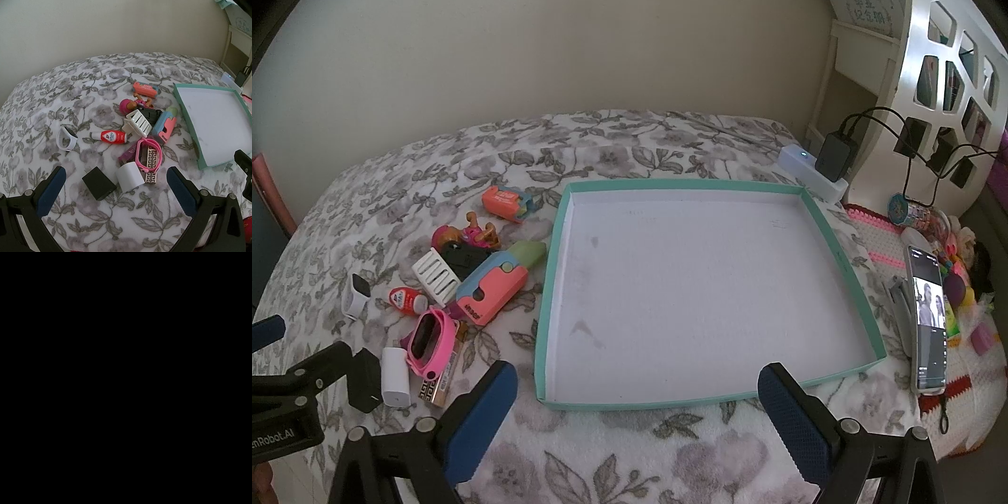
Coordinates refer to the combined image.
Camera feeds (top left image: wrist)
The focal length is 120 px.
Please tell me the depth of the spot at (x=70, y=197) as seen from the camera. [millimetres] 190 millimetres
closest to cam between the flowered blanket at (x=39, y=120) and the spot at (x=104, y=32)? the flowered blanket at (x=39, y=120)
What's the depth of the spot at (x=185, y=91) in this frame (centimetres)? 31.7 centimetres
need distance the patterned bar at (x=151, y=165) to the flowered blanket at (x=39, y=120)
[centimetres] 35.3 centimetres
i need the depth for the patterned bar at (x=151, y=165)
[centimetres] 20.6 centimetres
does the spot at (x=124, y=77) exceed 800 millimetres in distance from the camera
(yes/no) no
